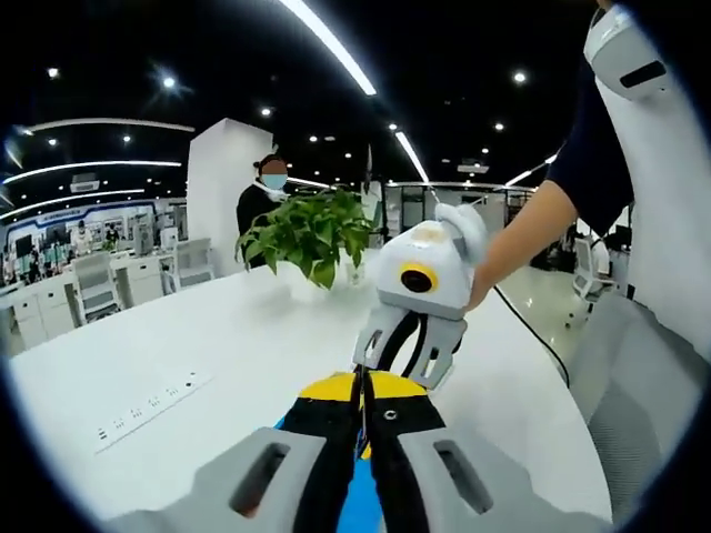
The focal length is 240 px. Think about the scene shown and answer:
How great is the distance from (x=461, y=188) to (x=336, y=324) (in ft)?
18.78

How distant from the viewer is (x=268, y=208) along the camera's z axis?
141.8 centimetres

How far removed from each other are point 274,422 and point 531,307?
340.3 cm

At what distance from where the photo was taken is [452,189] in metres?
5.22

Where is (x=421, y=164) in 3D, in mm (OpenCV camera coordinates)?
(1497, -2516, 5238)

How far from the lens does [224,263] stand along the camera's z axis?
2.72 metres

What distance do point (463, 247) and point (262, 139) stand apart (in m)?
3.98

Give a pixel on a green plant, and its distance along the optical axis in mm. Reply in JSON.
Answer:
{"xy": [311, 232], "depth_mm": 558}

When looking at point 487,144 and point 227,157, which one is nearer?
point 227,157

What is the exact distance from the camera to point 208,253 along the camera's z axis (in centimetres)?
225.9

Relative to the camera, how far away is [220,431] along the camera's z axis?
0.654 ft

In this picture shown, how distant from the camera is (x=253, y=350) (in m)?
0.41

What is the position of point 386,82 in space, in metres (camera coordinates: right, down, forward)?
(0.344, -2.496, 2.434)

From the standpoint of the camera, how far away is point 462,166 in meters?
5.01

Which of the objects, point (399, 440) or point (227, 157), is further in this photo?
point (227, 157)

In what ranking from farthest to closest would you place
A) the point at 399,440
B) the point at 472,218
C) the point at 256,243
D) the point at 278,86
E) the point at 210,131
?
the point at 210,131 > the point at 278,86 > the point at 256,243 > the point at 472,218 > the point at 399,440

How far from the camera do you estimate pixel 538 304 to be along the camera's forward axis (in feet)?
8.46

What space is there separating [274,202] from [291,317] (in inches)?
43.36
